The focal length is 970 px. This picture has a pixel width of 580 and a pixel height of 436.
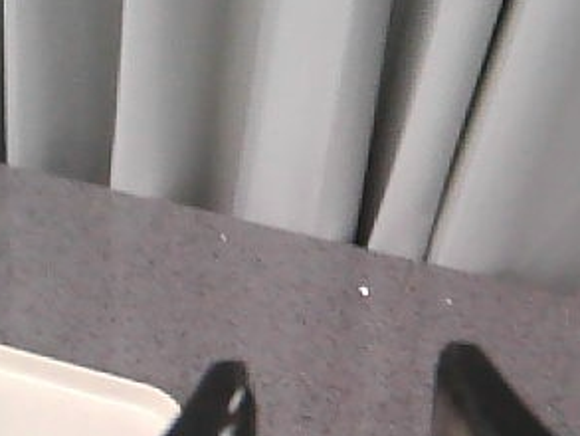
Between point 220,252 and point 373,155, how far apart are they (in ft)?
0.410

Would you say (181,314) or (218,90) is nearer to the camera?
(181,314)

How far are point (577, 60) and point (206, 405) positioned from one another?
54.0 centimetres

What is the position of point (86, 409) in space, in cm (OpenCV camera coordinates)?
(-10.6, 10.0, 52.6)

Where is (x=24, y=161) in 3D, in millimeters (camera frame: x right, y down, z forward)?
(-200, -43, 748)

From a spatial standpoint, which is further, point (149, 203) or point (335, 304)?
point (149, 203)

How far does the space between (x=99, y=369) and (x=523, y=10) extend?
32.4 cm

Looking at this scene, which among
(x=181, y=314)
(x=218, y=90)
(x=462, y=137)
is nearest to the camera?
(x=181, y=314)

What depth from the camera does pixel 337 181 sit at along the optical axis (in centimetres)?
66.7

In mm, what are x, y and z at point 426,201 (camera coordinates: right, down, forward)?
(94, -11, 664)

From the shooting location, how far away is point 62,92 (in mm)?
729

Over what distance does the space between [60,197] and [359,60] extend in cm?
24.1

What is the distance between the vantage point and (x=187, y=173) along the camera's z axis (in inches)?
28.45

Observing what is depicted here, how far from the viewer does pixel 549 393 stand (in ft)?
1.908

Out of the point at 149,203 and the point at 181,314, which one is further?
the point at 149,203

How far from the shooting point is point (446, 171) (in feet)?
2.147

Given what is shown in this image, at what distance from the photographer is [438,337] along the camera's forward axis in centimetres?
61.4

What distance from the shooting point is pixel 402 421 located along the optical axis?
1.795 ft

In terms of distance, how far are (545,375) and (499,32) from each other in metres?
0.213

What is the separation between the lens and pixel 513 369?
23.46 inches

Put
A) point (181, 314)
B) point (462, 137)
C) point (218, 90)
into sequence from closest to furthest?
point (181, 314), point (462, 137), point (218, 90)

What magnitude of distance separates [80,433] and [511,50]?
332mm

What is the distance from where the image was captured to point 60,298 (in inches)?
23.84
